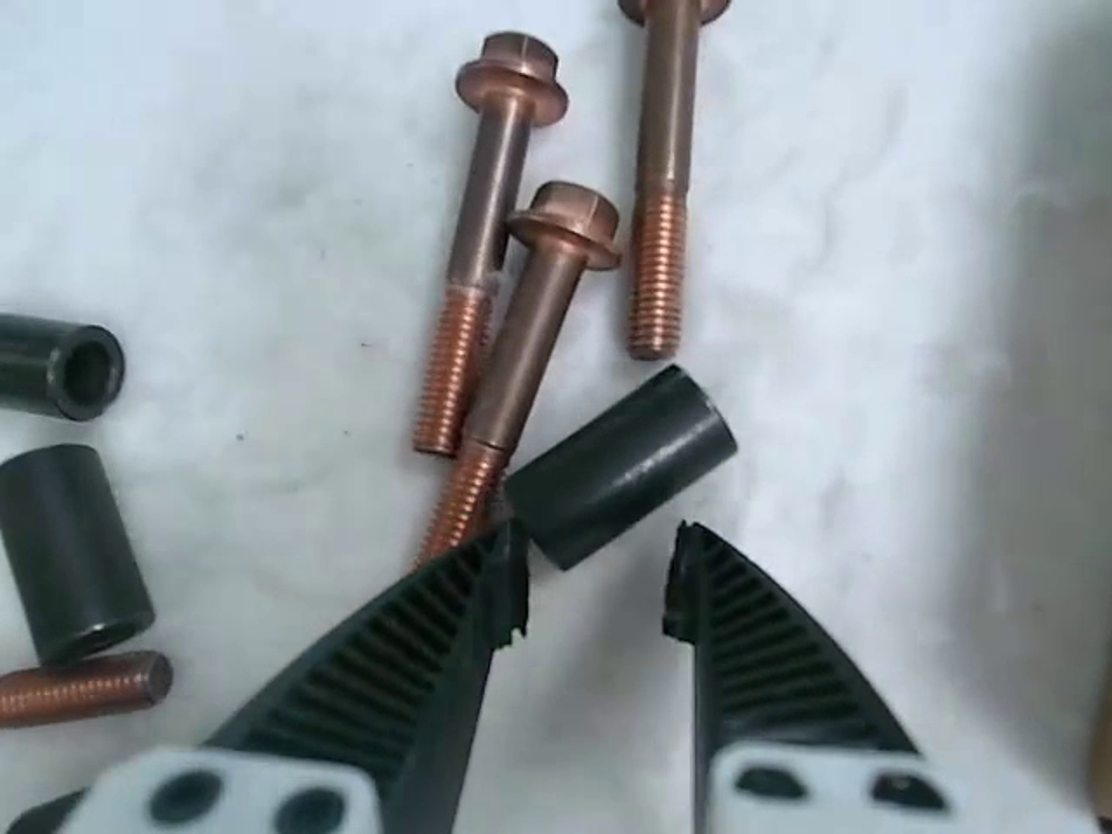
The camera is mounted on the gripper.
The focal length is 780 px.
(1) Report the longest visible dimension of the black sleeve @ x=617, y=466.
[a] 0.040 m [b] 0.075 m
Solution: a
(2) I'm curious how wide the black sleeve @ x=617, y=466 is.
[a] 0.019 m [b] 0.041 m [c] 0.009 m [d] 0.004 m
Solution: a
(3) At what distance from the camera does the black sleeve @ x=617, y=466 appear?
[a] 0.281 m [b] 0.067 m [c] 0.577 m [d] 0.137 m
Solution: d
